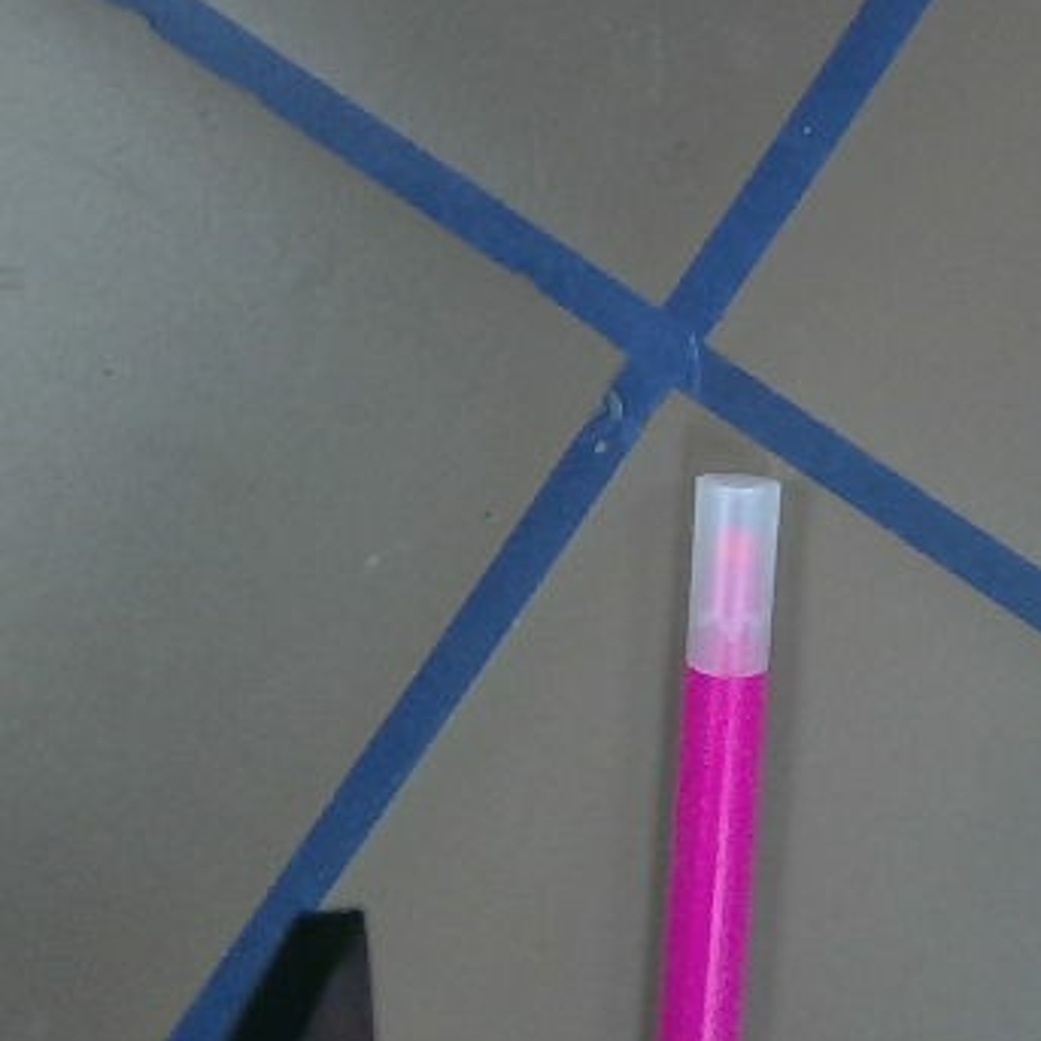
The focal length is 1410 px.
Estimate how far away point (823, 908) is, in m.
0.26
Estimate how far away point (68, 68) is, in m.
0.25
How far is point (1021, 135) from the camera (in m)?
0.24
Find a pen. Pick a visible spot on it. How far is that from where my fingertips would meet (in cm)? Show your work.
Where the fingertips would meet: at (789, 936), depth ≈ 16.0 cm
Pen: at (735, 511), depth ≈ 25.0 cm
Forward = object depth - fingertip depth = 25.0 - 16.0 = 9.0 cm
Right of the fingertips ≈ -0.3 cm
Down from the fingertips ≈ -4.3 cm
Straight-line distance = √(forward² + right² + down²) = √(9.0² + (-0.3)² + (-4.3)²) = 10.0 cm
